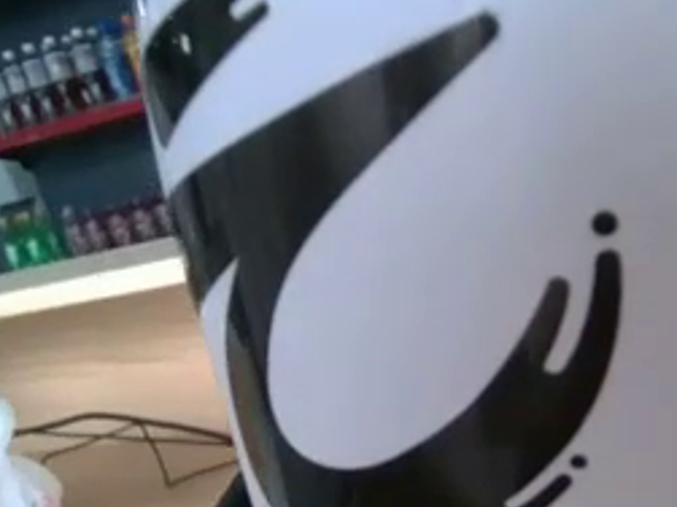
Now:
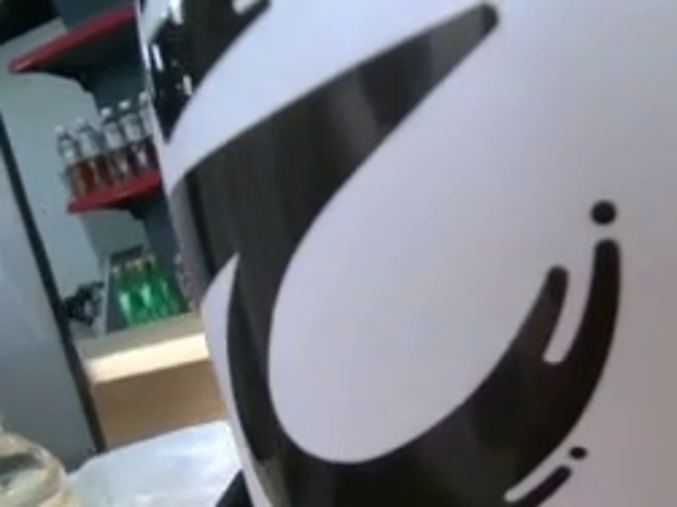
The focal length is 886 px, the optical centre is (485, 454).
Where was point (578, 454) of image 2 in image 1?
moved
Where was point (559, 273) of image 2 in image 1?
moved
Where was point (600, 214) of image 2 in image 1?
moved
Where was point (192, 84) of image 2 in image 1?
on the gripper
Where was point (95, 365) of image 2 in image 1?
out of view
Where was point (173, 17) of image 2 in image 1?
on the gripper
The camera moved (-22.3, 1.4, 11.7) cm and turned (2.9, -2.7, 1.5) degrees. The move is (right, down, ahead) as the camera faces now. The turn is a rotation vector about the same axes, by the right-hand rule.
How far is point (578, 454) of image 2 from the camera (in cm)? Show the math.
In image 1: it moved, so can't triangulate
Depth by eye: about 5.9 cm
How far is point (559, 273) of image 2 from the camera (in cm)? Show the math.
In image 1: it moved, so can't triangulate
Depth by eye: about 5.3 cm
